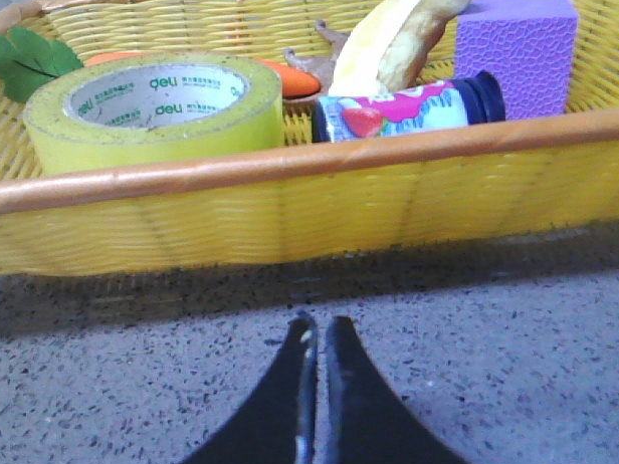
Give me the range from the camera to point (458, 273).
Answer:
202 millimetres.
Give me the range from the camera to point (561, 92).
Answer:
264 millimetres.
Give me the range from the camera to point (135, 435).
Answer:
154 millimetres.
